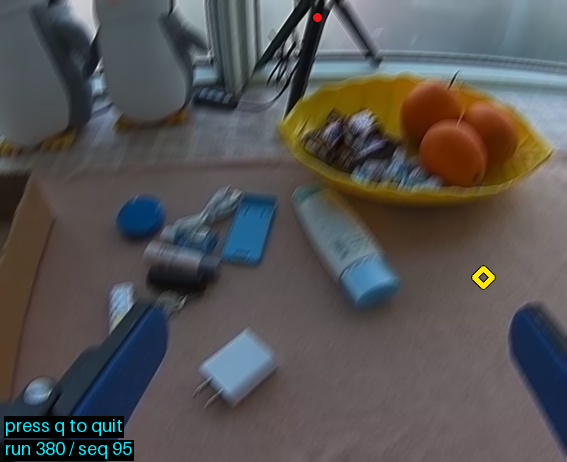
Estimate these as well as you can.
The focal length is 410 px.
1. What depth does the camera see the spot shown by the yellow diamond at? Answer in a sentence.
From the lens, the spot shown by the yellow diamond is about 33.8 cm away.
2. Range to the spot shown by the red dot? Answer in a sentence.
The spot shown by the red dot has a depth from the camera of 42.7 cm.
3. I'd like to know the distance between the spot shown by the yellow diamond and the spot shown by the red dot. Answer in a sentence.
Measured point to point, the spot shown by the yellow diamond and the spot shown by the red dot are 33.9 cm apart.
